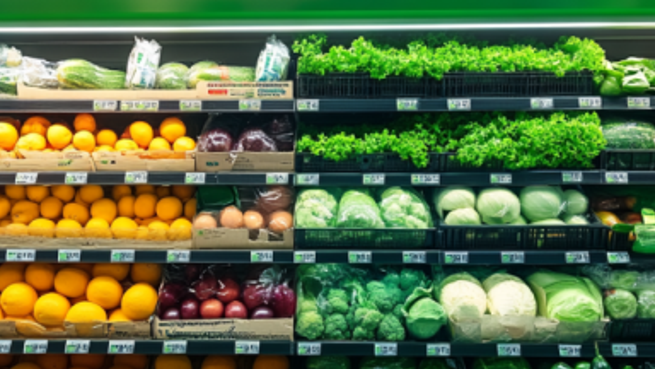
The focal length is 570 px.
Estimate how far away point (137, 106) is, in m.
2.928
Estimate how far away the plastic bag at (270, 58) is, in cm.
301.8
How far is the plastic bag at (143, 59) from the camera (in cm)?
308.0
